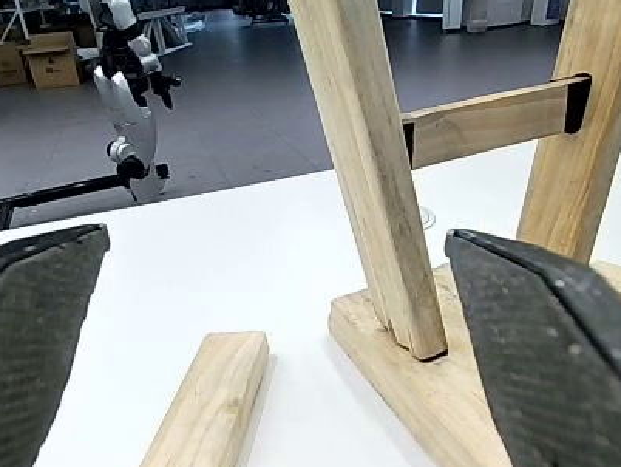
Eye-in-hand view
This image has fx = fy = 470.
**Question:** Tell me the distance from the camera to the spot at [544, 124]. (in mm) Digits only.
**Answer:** 236

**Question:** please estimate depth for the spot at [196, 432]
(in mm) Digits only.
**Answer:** 213

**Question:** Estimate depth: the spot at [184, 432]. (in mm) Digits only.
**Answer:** 213

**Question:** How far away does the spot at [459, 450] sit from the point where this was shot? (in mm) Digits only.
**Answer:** 198

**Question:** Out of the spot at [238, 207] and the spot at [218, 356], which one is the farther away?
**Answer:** spot at [238, 207]

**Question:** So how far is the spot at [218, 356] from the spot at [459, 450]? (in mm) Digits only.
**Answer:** 127

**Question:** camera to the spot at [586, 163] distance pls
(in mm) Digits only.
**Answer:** 247

